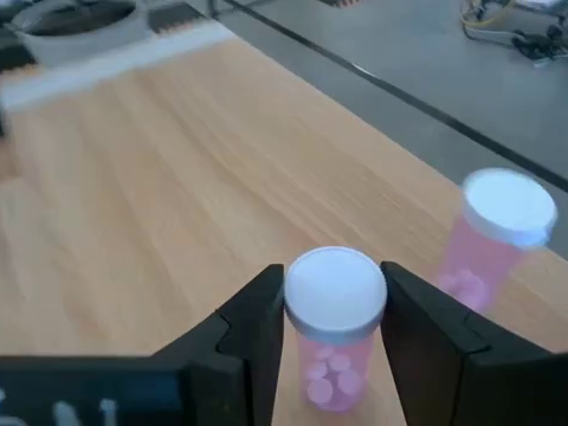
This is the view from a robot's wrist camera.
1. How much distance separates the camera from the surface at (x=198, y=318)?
16.5 cm
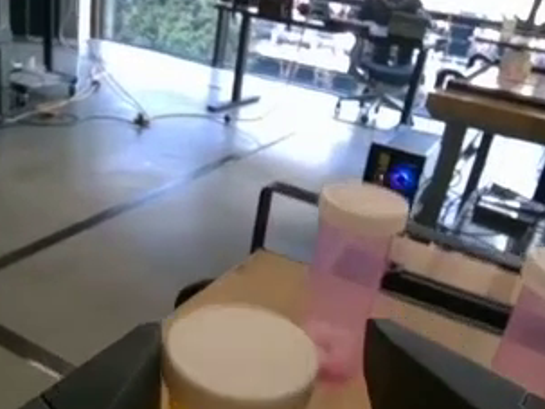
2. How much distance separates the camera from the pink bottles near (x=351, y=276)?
18.1 cm
